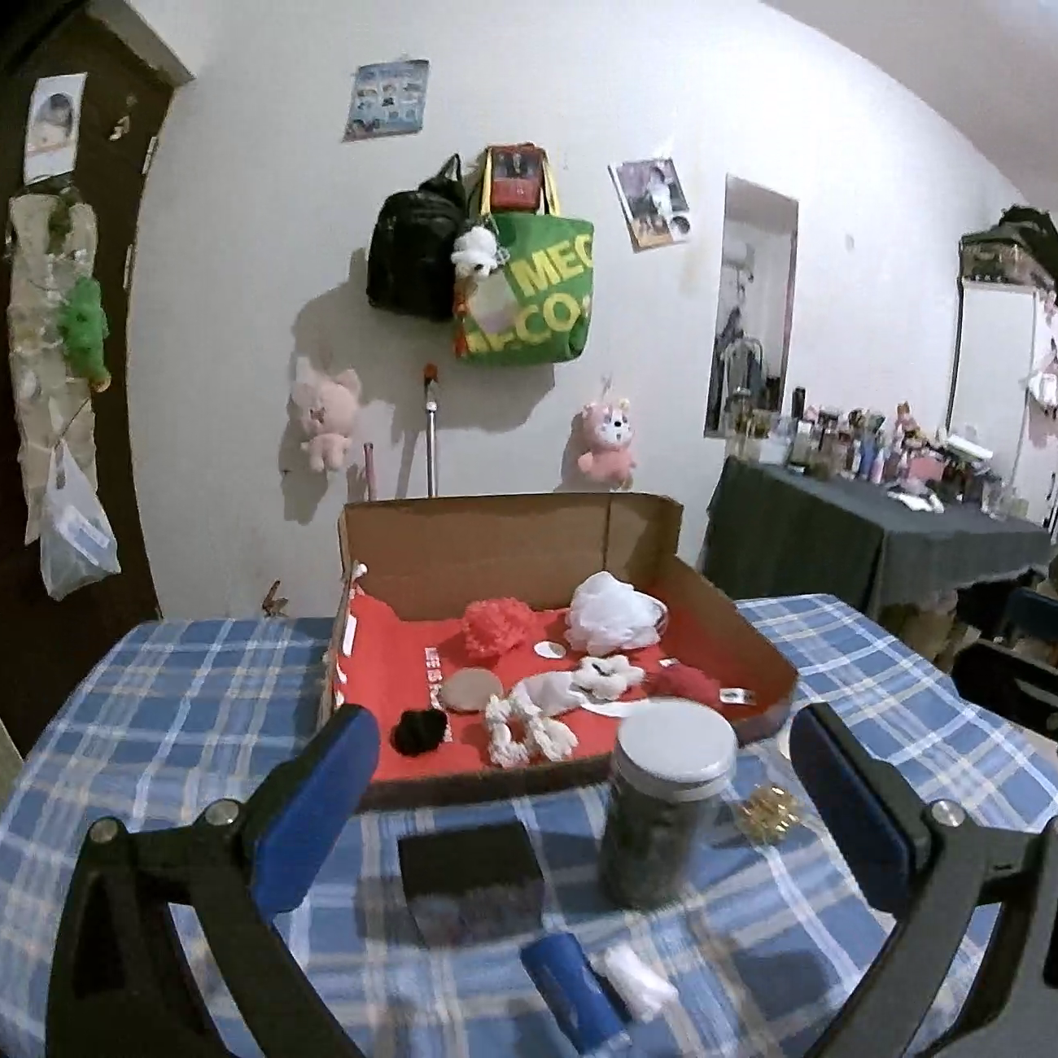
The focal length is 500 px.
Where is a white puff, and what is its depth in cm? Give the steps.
Position in the image: (611, 621)
Opposite edges: (570, 603), (660, 638)
Size in the image = √((660 - 570)² + (638 - 603)²) = 97 px
Real size ≈ 9.7 cm
Distance = focal length · real size / size in the image = 500 · 9.7 / 97 = 50.0 cm
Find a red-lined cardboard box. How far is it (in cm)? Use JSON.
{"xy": [754, 660], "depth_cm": 42.7}
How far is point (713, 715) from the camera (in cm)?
23.6
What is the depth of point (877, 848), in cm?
6.4
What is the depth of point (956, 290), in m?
1.534
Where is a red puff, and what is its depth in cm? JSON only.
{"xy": [495, 627], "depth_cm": 45.0}
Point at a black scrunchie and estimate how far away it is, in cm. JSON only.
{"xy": [420, 729], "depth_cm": 34.2}
